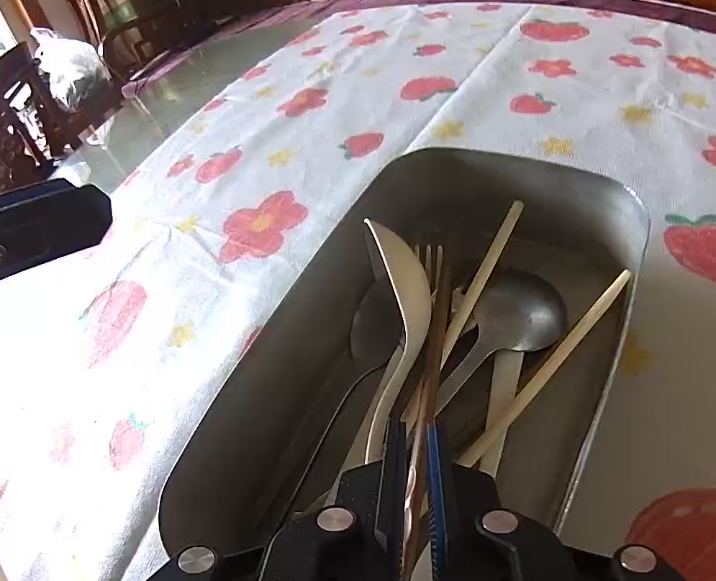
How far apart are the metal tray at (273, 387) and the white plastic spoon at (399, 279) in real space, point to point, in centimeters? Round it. 7
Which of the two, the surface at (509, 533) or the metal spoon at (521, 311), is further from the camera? metal spoon at (521, 311)
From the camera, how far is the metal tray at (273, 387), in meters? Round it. 0.17
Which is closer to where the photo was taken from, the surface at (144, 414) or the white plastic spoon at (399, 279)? white plastic spoon at (399, 279)
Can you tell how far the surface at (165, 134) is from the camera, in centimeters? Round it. 50
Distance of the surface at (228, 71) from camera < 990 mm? Yep.
